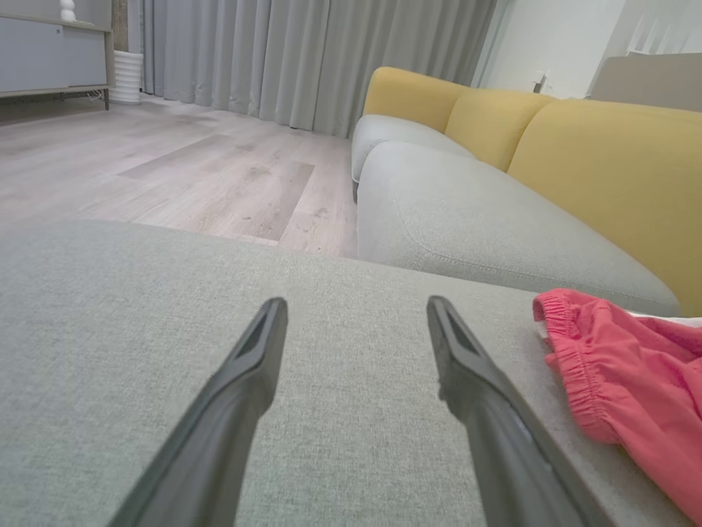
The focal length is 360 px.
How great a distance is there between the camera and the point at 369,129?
1.940m

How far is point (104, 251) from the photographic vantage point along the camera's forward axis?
0.314 meters

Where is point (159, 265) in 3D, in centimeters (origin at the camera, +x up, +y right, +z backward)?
(-0.2, -16.4, -30.6)

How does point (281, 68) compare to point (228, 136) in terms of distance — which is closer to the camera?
point (228, 136)

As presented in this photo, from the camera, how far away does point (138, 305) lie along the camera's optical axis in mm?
250

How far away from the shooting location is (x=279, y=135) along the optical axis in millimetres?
3005

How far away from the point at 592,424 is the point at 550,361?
0.056 metres

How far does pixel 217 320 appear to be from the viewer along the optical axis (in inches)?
9.84

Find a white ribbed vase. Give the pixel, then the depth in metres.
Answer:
(125, 75), 2.627 metres

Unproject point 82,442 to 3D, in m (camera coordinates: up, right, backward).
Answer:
(-0.082, -0.123, -0.157)

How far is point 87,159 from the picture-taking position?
5.062ft

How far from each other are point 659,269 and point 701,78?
797 millimetres

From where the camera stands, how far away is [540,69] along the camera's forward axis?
2124 millimetres

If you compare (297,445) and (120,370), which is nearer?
(297,445)

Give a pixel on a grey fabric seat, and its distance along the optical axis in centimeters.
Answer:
[33,366], 18.8 centimeters

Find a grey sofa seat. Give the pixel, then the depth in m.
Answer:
(471, 226), 0.647 m

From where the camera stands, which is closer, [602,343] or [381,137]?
[602,343]

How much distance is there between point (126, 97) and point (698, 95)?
10.828 feet

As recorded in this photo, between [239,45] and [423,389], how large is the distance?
3.794 m

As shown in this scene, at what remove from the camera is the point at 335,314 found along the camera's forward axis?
283 millimetres
